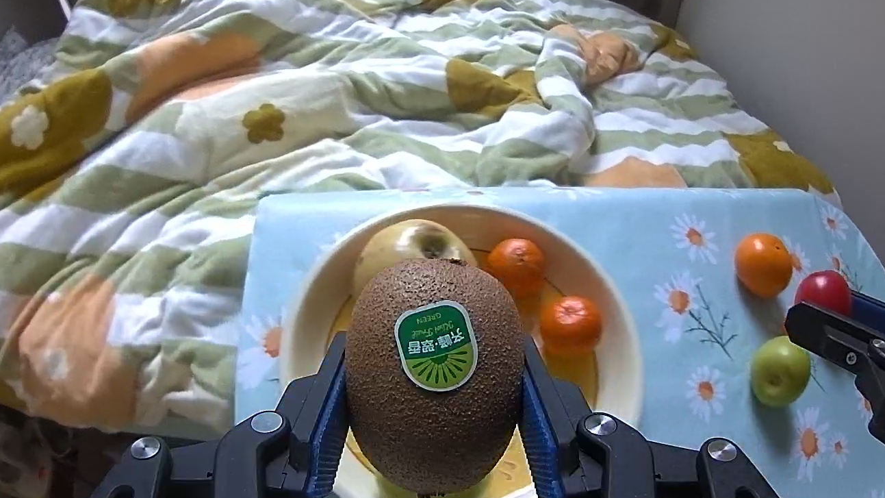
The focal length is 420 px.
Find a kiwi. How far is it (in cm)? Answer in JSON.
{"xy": [436, 359], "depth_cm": 9.1}
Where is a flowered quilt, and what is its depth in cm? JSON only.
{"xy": [455, 90], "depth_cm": 65.5}
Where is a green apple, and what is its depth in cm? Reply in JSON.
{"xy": [778, 366], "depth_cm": 21.0}
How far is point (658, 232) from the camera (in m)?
0.320
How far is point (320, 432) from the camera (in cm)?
7.6
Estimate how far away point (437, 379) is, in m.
0.090
